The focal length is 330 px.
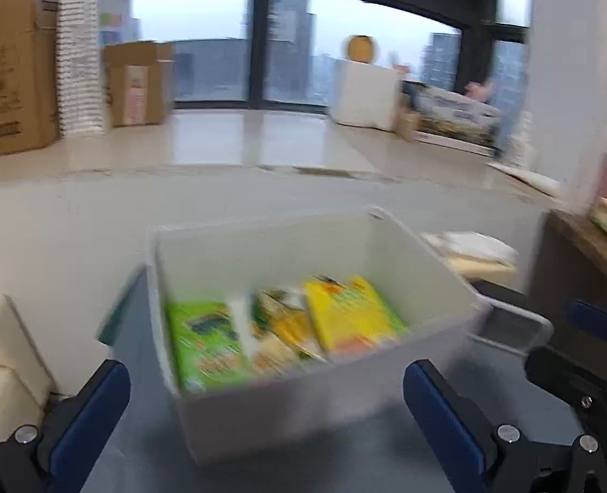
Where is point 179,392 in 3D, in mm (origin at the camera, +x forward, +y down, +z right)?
(172, 85, -72)

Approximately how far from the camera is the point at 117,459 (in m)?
0.214

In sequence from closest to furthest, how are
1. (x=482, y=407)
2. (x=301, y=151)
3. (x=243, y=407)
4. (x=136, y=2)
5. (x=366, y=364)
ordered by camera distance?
(x=243, y=407) < (x=366, y=364) < (x=482, y=407) < (x=301, y=151) < (x=136, y=2)

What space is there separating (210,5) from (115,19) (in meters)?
0.294

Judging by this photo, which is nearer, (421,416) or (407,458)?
(421,416)

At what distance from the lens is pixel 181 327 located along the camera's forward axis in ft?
1.107

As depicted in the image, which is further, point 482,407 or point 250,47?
point 250,47

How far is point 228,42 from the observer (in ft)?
2.778

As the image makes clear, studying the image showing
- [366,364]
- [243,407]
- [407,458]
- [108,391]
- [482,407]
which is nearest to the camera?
[108,391]

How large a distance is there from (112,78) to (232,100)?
0.403m

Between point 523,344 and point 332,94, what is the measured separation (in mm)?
765

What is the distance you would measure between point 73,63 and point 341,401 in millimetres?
798

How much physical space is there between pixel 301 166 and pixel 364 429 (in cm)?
37.9

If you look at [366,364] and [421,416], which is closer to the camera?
[421,416]

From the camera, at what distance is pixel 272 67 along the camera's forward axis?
91.6 cm

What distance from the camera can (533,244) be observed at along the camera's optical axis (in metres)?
0.679

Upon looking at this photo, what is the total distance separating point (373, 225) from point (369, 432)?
0.259 metres

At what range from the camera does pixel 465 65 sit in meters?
0.939

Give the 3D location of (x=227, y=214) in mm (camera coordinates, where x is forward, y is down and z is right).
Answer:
(513, -51, -119)

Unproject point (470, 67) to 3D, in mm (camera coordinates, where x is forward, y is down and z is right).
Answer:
(939, -626, 599)

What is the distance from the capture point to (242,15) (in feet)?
2.642

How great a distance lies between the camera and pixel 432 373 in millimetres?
98

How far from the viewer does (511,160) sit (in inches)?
30.11
